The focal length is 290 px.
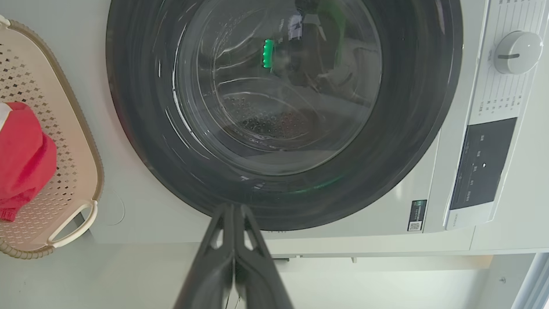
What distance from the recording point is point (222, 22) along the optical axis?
41.0 cm

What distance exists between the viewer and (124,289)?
67.5cm

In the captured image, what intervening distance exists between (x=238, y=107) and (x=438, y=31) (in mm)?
272

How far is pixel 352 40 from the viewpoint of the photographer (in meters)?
0.407

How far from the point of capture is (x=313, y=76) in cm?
44.1

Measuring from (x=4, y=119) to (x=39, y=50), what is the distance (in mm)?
118

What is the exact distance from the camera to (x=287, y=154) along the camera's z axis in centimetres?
45.9

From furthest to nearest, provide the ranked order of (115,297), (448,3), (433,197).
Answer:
(115,297), (433,197), (448,3)

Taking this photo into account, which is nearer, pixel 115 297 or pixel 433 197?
pixel 433 197

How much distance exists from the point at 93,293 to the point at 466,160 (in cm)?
72.9

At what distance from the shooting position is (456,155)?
1.392 ft

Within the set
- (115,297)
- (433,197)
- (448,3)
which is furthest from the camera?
(115,297)

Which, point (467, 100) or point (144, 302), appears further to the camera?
point (144, 302)

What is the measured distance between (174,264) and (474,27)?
102.7cm

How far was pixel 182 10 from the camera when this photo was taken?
0.372 m

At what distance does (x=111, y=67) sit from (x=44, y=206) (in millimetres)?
238

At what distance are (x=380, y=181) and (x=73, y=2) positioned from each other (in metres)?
0.492

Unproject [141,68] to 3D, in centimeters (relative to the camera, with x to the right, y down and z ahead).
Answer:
(-17.9, -11.6, 37.4)

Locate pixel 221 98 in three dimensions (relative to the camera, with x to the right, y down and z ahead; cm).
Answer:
(-8.4, -8.8, 45.2)

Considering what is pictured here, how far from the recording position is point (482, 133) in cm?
41.0

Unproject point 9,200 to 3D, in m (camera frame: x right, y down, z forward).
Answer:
(-0.346, 0.060, 0.328)

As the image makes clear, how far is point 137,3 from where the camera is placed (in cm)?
34.3
